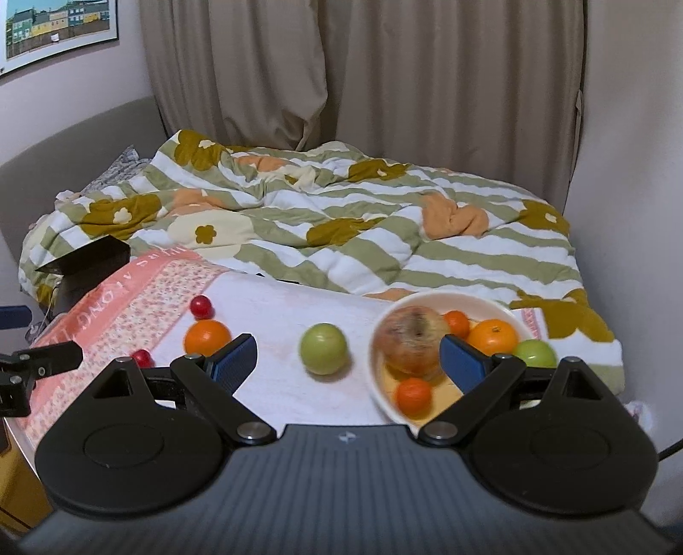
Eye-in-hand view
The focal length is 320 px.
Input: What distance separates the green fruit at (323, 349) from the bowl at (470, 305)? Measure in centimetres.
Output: 19.0 cm
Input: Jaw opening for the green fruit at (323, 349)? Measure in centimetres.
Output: 5.1 cm
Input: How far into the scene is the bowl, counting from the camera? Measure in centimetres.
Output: 37.2 cm
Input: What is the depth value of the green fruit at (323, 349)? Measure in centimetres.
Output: 30.8 cm
